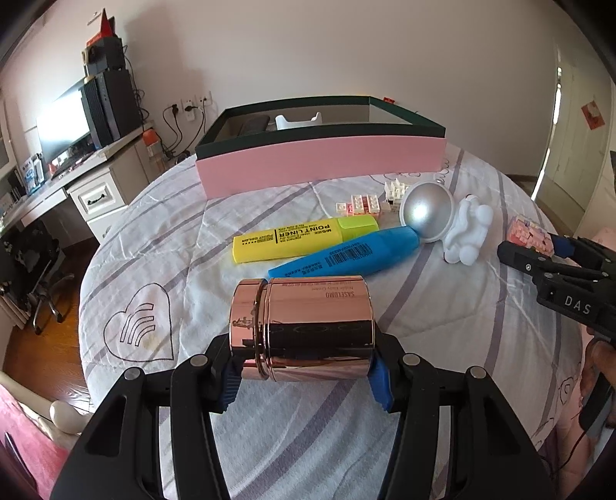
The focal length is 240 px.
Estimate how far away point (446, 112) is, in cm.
123.7
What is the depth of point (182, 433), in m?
0.042
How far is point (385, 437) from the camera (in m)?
0.074
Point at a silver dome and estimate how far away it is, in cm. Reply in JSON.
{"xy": [443, 223], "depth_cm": 13.9}
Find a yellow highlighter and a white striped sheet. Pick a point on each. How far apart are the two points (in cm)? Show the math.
Yellow highlighter: pixel (304, 239), depth ≈ 15.6 cm
White striped sheet: pixel (154, 269), depth ≈ 15.8 cm
Gap across the image ≈ 11.8 cm
Depth gap = 15.8 − 15.6 = 0.2 cm
Distance = √(gap across the image² + depth gap²) = √(11.8² + 0.2²) = 11.8 cm
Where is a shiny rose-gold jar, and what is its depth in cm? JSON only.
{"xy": [304, 331], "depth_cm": 8.1}
